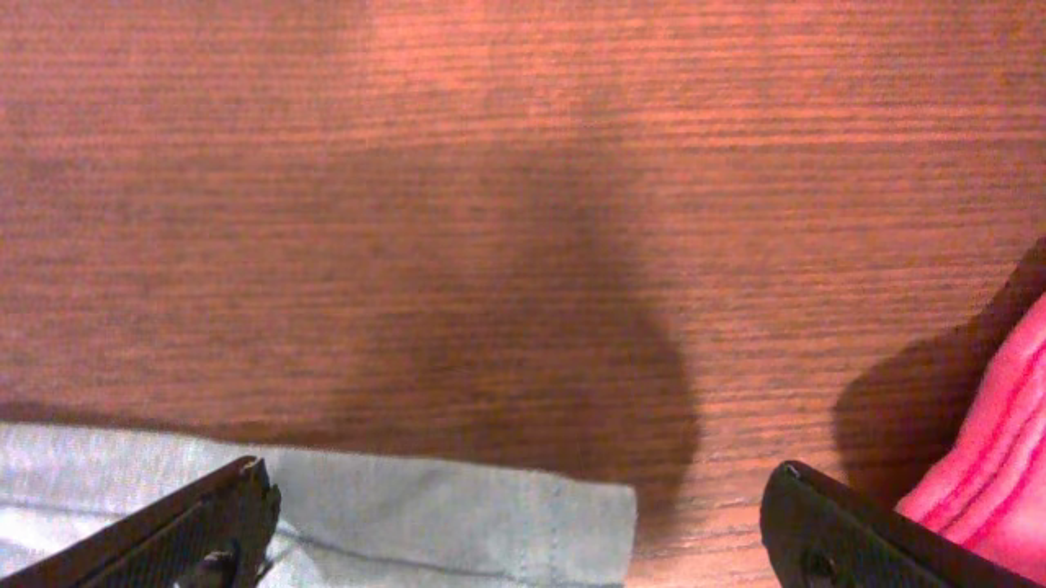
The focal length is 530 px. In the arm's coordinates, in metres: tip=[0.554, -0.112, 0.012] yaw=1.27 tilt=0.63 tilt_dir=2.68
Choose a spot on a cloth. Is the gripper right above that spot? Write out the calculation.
Cloth: pixel (394, 521)
Where the gripper would land: (509, 475)
Error right in the picture ≈ -0.022 m
Error up in the picture ≈ -0.009 m
Picture right, in the arm's axes = (cos(yaw), sin(yaw)) = (cos(1.27), sin(1.27)) = (0.296, 0.955)
Picture up, in the arm's axes = (-sin(yaw), cos(yaw)) = (-0.955, 0.296)
Move = error right × picture right + error up × picture up = -0.022 × (0.296, 0.955) + (-0.009) × (-0.955, 0.296) = (0.002, -0.024) m
Goal = tip + move = (0.554, -0.112) + (0.002, -0.024) = (0.556, -0.136) m
Distance to move = √(0.002² + (-0.024)²) = 0.024 m
Lined up (within 0.02 m)? 0.024 ≥ 0.02, so no
